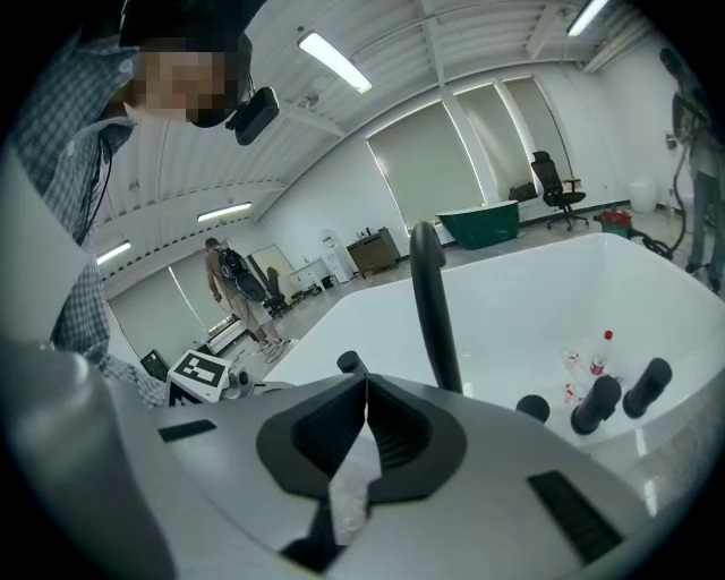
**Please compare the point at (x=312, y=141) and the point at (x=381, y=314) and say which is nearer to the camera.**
point at (x=381, y=314)

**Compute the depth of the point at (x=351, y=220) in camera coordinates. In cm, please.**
370

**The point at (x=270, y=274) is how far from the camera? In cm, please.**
371

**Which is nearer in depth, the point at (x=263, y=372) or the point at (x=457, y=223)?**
point at (x=263, y=372)

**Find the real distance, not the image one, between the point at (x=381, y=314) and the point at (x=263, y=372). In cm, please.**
195

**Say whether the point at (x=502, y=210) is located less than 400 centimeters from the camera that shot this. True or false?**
True

